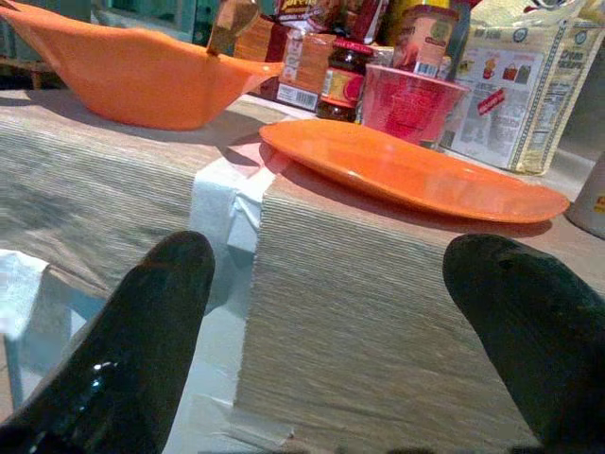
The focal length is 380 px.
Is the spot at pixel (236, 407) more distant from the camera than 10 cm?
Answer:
yes
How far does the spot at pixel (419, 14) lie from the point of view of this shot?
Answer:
Approximately 44.5 cm.
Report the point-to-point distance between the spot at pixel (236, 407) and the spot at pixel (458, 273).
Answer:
My estimate is 23.4 cm.
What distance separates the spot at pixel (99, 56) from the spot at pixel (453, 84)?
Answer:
That's roughly 34.8 cm.
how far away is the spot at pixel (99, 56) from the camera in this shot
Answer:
It's roughly 21.0 cm from the lens.
